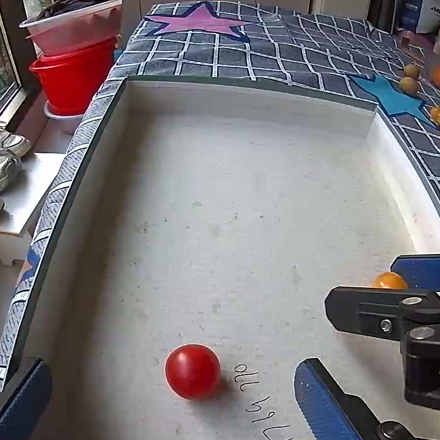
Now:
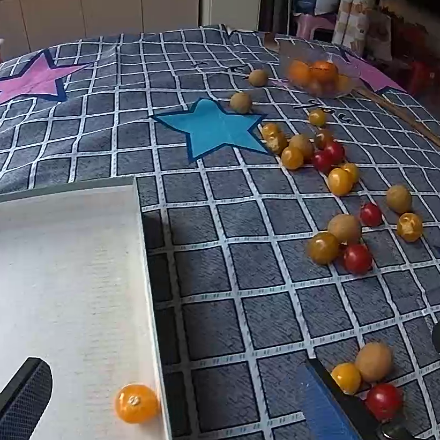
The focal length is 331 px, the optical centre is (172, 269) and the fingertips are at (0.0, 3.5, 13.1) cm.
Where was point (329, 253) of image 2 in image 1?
out of view
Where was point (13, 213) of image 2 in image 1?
[258, 103]
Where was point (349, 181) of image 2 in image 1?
out of view
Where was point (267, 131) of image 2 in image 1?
[435, 112]
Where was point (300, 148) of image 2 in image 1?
out of view
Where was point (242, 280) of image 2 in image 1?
out of view
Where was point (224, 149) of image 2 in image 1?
[408, 116]
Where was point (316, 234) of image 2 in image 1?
out of view
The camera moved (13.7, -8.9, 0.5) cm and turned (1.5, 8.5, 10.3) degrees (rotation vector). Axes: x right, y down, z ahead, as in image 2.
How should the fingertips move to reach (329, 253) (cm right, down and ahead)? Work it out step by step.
Match in image 1: out of view, so can't triangulate
Depth ≈ 21.9 cm
Right of the camera ≈ 11.3 cm
Down from the camera ≈ -1.2 cm
From the fingertips = (right, down, depth) − fingertips = (11.3, -1.2, 21.9) − (0.0, 3.5, 13.1) = (11.3, -4.7, 8.8) cm
Would the fingertips close on that exact spot? no
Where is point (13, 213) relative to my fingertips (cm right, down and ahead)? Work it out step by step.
Match in image 1: (258, 103)
Lens distortion: too large to triangulate
Depth ≈ 23.4 cm
Right of the camera ≈ -12.4 cm
Down from the camera ≈ -4.4 cm
From the fingertips = (right, down, depth) − fingertips = (-12.4, -4.4, 23.4) − (0.0, 3.5, 13.1) = (-12.4, -7.9, 10.3) cm
Would the fingertips close on that exact spot? no
